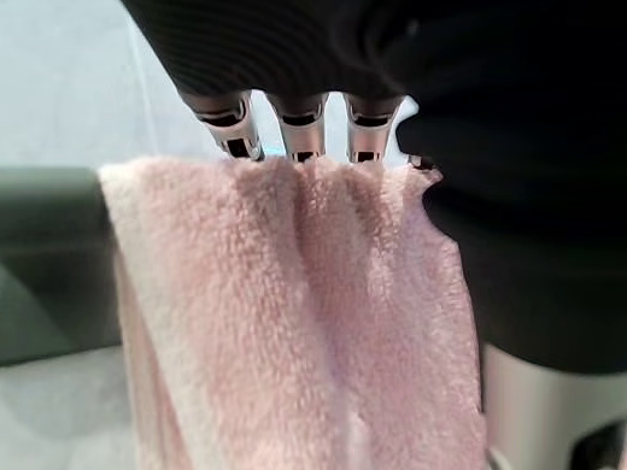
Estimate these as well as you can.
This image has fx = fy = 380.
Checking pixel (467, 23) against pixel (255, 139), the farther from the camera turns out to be pixel (255, 139).
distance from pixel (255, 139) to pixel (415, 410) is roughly 12.0 cm
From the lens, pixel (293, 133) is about 13.1 cm away.
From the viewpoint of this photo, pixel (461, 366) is 14.7 cm away.
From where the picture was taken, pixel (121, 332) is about 14.6 cm away.
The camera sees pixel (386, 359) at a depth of 14.1 cm.
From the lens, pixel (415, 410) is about 14.3 cm away.
